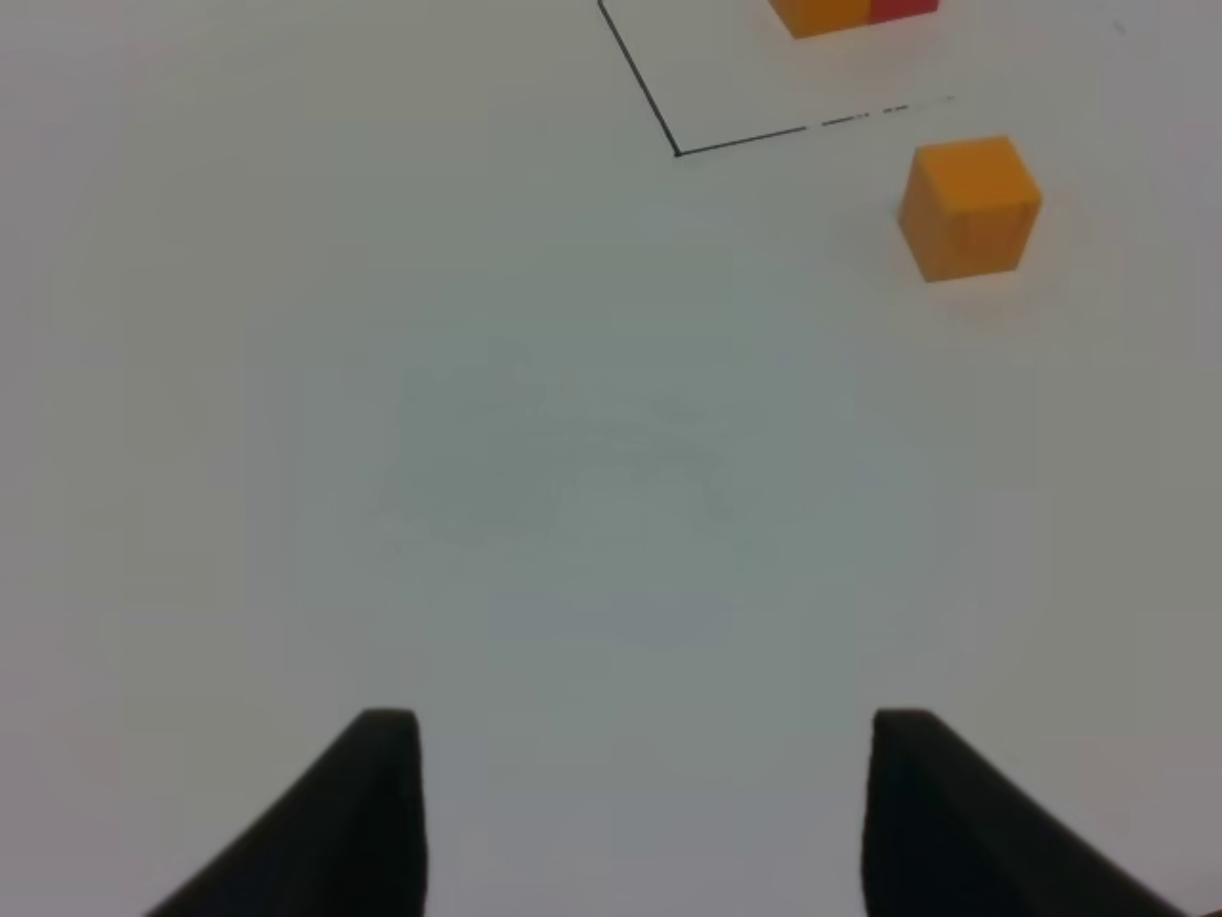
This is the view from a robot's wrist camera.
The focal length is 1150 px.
Q1. How far back from the lens is the loose orange cube at (969, 203)? Report lengths in cm. Just the number.
A1. 43.6

Q2. The loose orange cube at (969, 203): how wide? Report lengths in cm. Just the number.
A2. 5.6

